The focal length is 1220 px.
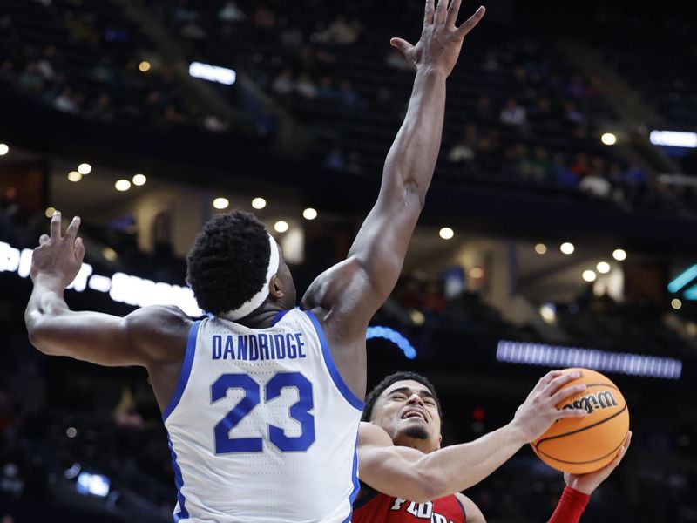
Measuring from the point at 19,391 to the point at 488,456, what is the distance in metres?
18.9

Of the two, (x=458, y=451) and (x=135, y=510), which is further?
(x=135, y=510)

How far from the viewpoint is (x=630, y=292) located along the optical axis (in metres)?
27.9

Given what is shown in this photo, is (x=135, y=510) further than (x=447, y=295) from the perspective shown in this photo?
No

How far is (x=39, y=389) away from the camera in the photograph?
21516 millimetres

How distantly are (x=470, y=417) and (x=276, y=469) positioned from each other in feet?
77.7

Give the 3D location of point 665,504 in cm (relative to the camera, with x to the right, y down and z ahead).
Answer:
(591, 452, 2275)

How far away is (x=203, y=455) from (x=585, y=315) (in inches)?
856

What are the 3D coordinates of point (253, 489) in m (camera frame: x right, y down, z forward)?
(-0.26, 0.62, 3.32)

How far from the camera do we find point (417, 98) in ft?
13.1

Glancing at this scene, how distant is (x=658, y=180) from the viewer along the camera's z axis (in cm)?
2716

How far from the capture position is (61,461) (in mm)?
14367

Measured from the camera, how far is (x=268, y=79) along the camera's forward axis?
25.1m

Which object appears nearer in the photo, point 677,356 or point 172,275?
point 172,275

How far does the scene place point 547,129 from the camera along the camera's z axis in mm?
27172

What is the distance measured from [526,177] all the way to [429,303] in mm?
3689

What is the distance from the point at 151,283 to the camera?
61.3ft

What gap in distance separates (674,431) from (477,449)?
24589 millimetres

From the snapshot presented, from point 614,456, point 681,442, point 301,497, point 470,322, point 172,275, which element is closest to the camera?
point 301,497

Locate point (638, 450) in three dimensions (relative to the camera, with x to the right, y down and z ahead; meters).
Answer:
(6.42, 4.18, 27.05)

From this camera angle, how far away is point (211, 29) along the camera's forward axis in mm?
26094

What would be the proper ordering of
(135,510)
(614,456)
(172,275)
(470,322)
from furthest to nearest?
(470,322) → (172,275) → (135,510) → (614,456)

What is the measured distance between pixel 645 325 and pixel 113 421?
1174 cm
